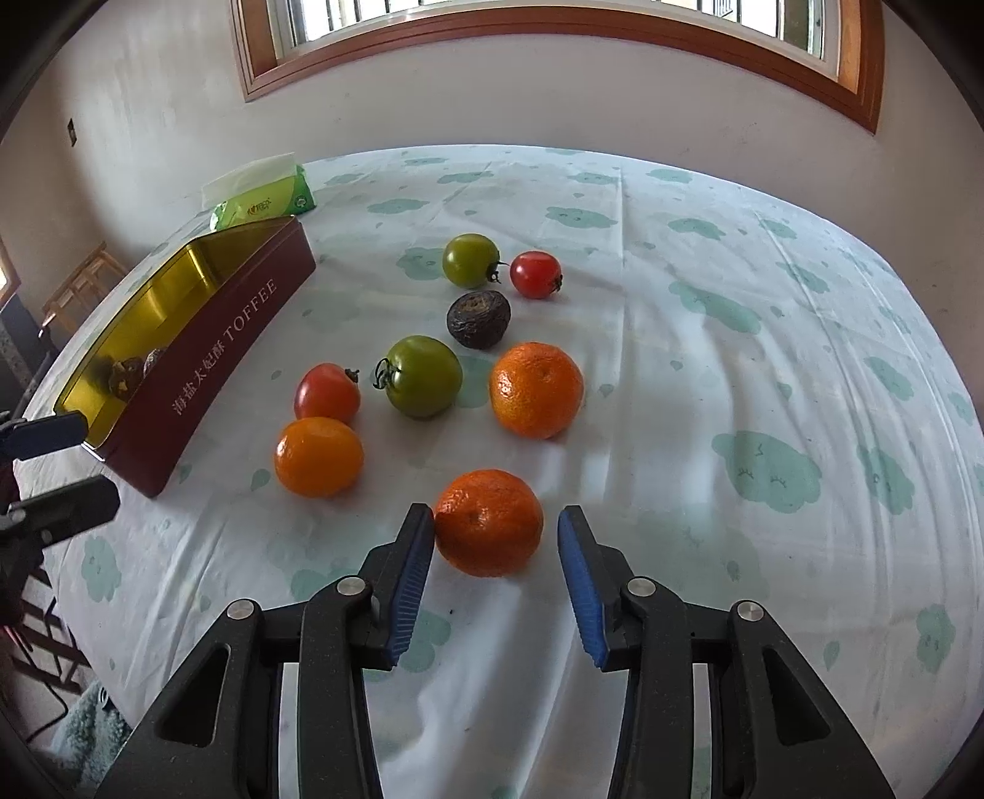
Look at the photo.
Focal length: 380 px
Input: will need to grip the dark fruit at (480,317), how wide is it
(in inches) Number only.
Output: 1.3
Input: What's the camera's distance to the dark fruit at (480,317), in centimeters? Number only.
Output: 19.0
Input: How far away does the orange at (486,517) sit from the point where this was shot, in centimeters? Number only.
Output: 11.6
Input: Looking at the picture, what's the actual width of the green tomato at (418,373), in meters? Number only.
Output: 0.037
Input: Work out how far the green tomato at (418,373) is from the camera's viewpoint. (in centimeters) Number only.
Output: 15.8
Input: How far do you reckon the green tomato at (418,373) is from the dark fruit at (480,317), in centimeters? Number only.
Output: 5.3
